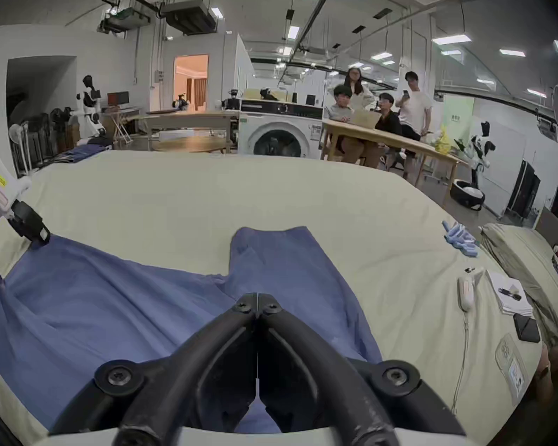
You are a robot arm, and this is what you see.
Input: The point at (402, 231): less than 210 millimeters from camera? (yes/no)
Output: no
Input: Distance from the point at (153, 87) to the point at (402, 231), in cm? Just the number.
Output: 666.2
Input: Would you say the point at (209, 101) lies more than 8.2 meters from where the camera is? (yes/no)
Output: no
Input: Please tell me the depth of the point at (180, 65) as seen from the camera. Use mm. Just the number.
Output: 4463
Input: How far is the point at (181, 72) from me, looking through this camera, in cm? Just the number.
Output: 461.9
